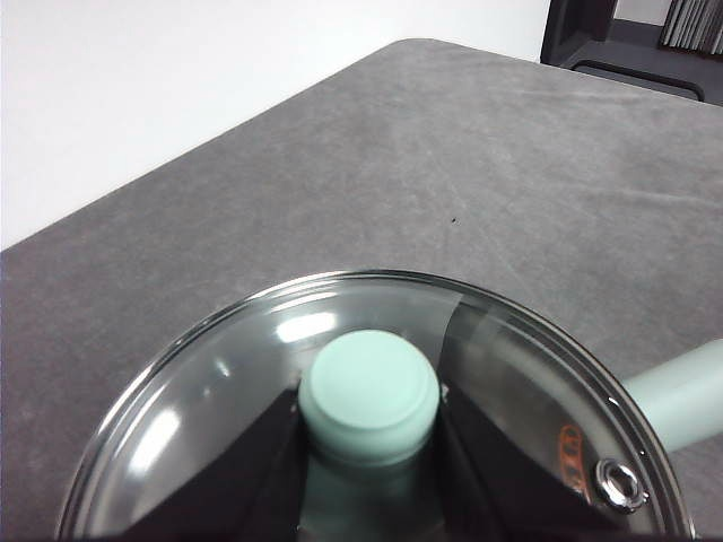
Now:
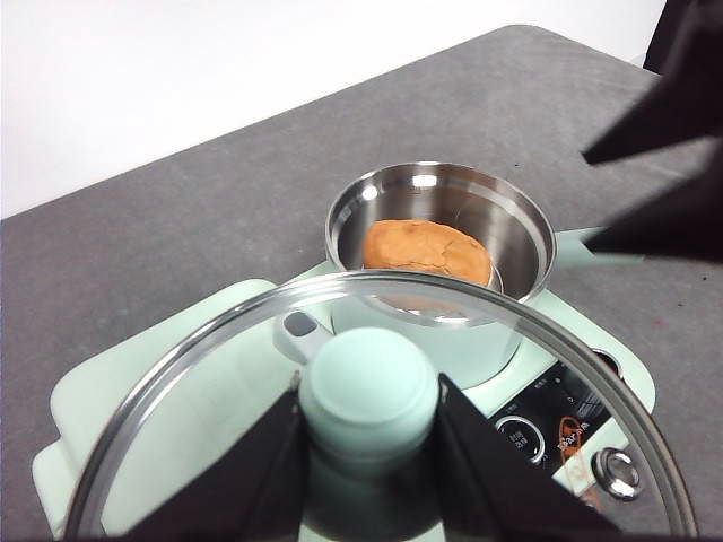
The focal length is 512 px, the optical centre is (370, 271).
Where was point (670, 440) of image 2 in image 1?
out of view
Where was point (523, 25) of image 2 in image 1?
[413, 39]
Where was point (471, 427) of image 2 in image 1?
on the gripper
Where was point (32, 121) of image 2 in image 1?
out of view
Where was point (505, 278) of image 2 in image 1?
hidden
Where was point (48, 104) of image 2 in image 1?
out of view
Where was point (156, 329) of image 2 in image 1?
out of view
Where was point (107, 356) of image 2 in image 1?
out of view
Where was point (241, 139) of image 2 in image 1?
[34, 251]
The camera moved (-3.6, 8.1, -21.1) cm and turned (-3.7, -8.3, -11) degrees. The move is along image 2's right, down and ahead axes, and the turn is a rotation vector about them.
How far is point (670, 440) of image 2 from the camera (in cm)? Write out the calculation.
In image 1: out of view, so can't triangulate
Depth by eye: about 39.8 cm
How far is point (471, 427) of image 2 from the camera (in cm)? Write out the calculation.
In image 1: it moves with the camera, so can't triangulate
Depth by eye: about 9.3 cm
